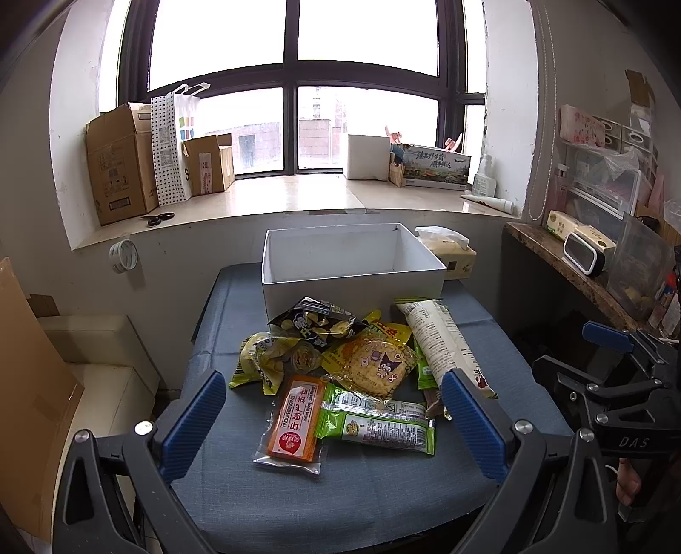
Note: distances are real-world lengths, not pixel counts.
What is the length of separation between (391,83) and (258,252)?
0.931m

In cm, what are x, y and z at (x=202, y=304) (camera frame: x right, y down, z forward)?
(-38.0, 2.6, 68.3)

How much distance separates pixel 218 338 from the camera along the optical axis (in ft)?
1.387

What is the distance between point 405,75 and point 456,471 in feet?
4.286

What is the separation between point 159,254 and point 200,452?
53.3 centimetres

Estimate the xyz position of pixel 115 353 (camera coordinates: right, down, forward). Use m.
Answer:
(-0.717, 0.189, 0.611)

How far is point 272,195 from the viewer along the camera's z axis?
0.715 metres

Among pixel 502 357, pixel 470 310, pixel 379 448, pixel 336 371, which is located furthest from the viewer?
pixel 470 310

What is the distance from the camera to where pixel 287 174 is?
1.019m

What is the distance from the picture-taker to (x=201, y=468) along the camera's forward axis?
9.24 inches

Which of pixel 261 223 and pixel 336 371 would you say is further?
pixel 261 223

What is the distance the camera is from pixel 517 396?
0.318 meters

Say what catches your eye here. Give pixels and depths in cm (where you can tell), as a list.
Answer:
- black chip bag (317,324): 34.7 cm
- blue-covered table (362,490): 23.1 cm
- green bar packet (379,424): 28.4 cm
- clear cracker packet (375,367)
- long white packet (443,341): 30.5 cm
- orange packet (296,420): 29.3 cm

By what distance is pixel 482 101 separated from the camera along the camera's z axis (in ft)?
2.383

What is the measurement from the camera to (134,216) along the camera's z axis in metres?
0.654

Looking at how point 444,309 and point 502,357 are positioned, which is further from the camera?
point 502,357

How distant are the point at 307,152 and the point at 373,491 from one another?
1.162m

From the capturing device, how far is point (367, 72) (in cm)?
79.4
